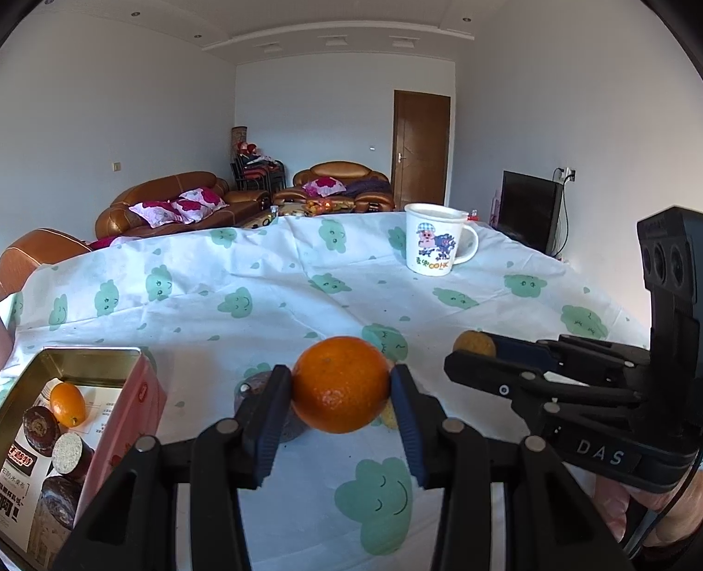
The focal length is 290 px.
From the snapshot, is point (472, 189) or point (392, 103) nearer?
point (472, 189)

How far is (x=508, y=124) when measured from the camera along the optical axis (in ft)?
6.587

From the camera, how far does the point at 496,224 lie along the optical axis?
6.687 feet

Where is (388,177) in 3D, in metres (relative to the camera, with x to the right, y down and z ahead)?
(0.578, -1.667, 4.133)

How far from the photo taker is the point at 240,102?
147.25 inches

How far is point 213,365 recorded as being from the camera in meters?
0.224

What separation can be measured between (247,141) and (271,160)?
74.4cm

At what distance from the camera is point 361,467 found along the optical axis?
0.491ft

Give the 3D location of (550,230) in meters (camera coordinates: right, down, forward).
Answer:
(1.105, -0.320, 1.268)

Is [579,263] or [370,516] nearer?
[370,516]

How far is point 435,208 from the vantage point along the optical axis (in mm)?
446

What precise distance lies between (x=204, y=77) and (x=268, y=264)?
167.50 inches

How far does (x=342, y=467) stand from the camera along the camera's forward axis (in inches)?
5.88

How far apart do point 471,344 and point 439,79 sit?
4.779 metres

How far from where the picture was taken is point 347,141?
393.8 centimetres

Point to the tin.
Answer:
(78,361)

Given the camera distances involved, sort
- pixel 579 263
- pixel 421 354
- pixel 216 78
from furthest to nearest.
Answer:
1. pixel 216 78
2. pixel 579 263
3. pixel 421 354

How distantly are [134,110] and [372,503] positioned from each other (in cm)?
347.0
